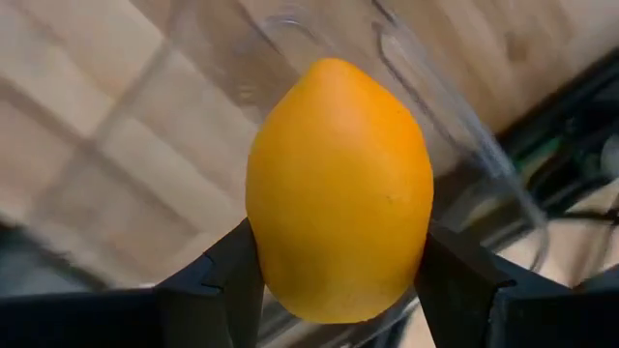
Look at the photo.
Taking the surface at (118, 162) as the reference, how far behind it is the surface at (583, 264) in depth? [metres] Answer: 0.051
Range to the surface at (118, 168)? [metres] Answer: 0.216
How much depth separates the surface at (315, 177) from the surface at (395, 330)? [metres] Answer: 0.200
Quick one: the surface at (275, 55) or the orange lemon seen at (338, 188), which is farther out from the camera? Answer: surface at (275, 55)
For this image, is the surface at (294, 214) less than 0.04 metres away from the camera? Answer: no
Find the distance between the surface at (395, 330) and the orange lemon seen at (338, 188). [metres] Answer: 0.249
